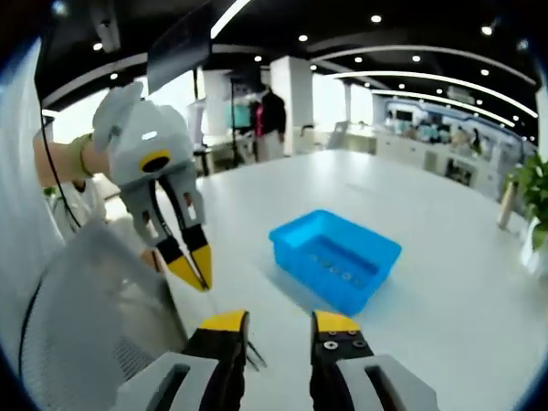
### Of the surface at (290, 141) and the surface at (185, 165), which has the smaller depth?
In this photo, of the surface at (290, 141) and the surface at (185, 165), the one closer to the camera is the surface at (185, 165).

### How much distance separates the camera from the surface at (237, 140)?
The distance from the camera to the surface at (237, 140) is 225.3 cm.

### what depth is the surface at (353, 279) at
In camera coordinates, the surface at (353, 279) has a depth of 25.3 cm.

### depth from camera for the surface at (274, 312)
The surface at (274, 312) lies at roughly 21.8 cm from the camera.

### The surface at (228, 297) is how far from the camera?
Looking through the camera, the surface at (228, 297) is about 24.4 cm away.

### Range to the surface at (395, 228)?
Looking through the camera, the surface at (395, 228) is about 36.5 cm away.

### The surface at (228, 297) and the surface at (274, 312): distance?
The segment joining the surface at (228, 297) and the surface at (274, 312) has a length of 6.9 cm.

